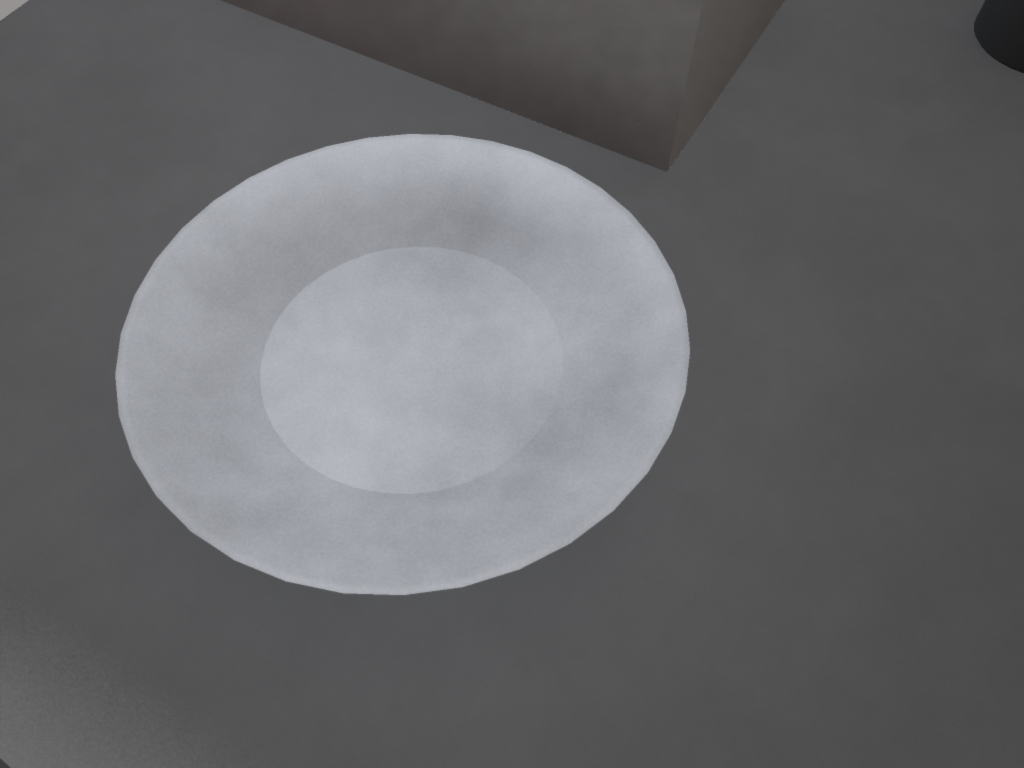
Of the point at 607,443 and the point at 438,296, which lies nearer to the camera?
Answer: That's the point at 607,443.
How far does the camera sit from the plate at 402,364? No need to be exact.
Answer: Approximately 281 mm.
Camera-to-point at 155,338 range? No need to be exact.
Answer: Looks like 266 mm.
